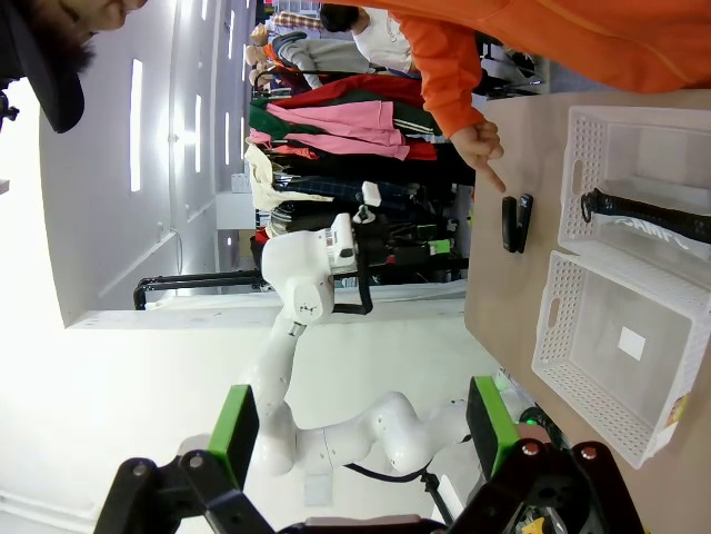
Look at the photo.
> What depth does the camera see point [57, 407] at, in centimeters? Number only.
187.7
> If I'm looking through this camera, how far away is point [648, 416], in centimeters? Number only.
43.9
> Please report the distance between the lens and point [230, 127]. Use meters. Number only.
6.423
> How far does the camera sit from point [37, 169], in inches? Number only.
60.1
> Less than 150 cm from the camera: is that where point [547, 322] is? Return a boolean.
true
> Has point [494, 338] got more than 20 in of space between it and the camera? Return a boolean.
true
